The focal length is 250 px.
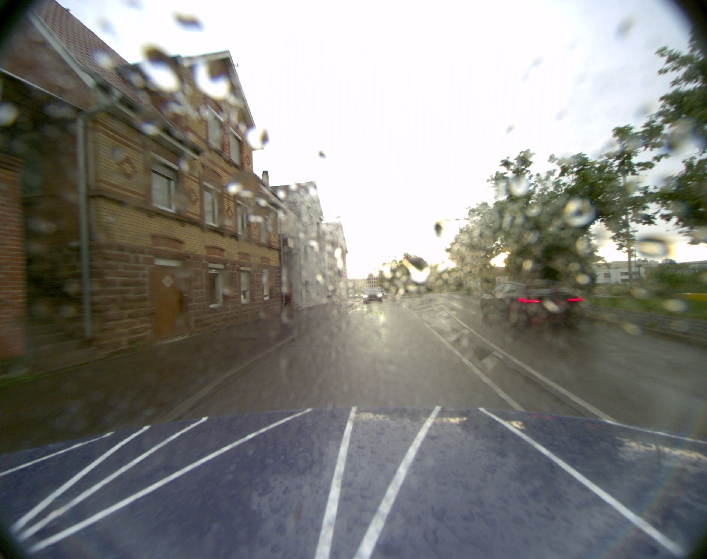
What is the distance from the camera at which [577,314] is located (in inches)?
239

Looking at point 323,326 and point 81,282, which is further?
point 323,326

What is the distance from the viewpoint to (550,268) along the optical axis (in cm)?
1320

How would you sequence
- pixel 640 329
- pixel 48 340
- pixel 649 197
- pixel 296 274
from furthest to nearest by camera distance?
pixel 296 274 → pixel 649 197 → pixel 640 329 → pixel 48 340

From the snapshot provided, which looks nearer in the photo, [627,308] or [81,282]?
[81,282]

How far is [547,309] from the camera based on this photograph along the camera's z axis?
6331mm

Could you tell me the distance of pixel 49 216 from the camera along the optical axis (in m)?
5.43

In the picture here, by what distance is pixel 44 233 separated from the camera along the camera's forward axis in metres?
5.47

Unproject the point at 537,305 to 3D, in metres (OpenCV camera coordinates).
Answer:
(4.80, 0.60, 6.51)

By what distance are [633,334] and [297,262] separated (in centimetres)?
1579

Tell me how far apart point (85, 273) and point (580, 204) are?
16.4 meters

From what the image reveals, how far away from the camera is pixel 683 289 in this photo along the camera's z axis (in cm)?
1389

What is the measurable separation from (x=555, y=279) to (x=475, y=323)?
308 inches

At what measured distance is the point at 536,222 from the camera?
1201 centimetres

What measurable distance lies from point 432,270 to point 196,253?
236 ft

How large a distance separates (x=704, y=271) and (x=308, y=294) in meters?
23.1

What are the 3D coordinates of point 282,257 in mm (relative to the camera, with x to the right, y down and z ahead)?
(-4129, -1403, 14088)

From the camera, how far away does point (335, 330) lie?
907 cm

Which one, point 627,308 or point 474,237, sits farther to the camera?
point 474,237

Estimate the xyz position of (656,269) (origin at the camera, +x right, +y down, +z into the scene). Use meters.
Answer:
(26.29, -1.14, 21.61)

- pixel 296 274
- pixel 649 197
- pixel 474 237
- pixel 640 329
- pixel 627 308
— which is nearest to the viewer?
pixel 640 329

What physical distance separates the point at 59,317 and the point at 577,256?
18.1 metres

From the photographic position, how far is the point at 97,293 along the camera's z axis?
525 cm
